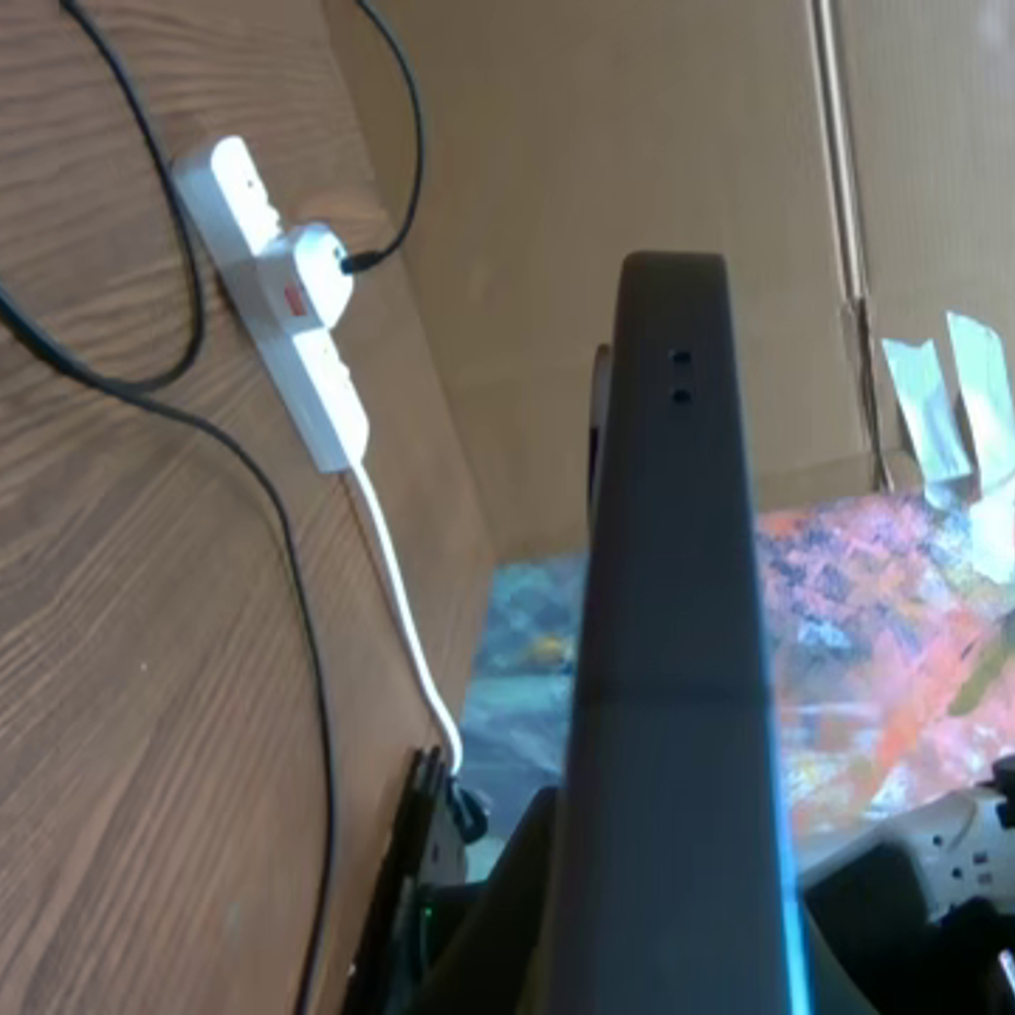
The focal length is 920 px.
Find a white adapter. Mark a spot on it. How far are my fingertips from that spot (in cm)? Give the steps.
Where the fingertips would meet: at (593, 833), depth ≈ 9.5 cm
White adapter: at (291, 286), depth ≈ 50.2 cm
Ahead = object depth - fingertip depth = 50.2 - 9.5 = 40.7 cm
Right of the fingertips ≈ -17.0 cm
Down from the fingertips ≈ -15.6 cm
Straight-line distance = sqrt(ahead^2 + right^2 + down^2) = sqrt(40.7^2 + (-17.0)^2 + (-15.6)^2) = 46.8 cm
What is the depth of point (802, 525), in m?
1.032
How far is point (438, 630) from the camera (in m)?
0.768
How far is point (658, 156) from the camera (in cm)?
86.4
